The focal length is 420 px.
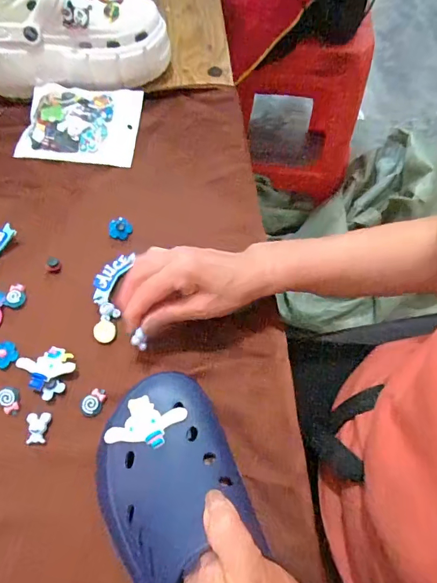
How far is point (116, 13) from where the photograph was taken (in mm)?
495

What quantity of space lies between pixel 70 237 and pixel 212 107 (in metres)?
0.246

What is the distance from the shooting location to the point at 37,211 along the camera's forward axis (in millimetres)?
468

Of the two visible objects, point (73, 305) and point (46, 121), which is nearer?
point (73, 305)

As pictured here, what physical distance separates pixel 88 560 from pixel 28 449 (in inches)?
4.00

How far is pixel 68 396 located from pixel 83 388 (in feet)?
0.048

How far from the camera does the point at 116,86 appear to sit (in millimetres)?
563

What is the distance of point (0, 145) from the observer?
52.1 cm

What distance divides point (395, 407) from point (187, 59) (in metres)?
0.523

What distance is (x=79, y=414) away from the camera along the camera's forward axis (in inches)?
14.61

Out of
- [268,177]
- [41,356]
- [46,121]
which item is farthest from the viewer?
[268,177]

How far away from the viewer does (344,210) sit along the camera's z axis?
42.71 inches

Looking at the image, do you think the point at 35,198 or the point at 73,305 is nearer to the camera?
the point at 73,305

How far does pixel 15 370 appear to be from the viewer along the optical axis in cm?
38.8

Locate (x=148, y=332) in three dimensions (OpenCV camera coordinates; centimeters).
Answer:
(-6.0, 3.5, 35.8)

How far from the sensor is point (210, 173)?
0.497 m

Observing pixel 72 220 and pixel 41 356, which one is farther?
pixel 72 220

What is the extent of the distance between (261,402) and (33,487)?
0.205m

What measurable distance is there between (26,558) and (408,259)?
1.314 feet

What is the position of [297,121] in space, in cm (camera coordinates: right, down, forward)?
(27.4, -59.4, 145.5)

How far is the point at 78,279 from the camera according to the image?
0.434 meters

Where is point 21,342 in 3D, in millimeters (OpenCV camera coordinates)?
(-189, 49, 401)

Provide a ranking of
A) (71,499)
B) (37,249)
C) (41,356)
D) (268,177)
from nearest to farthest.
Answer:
(71,499)
(41,356)
(37,249)
(268,177)
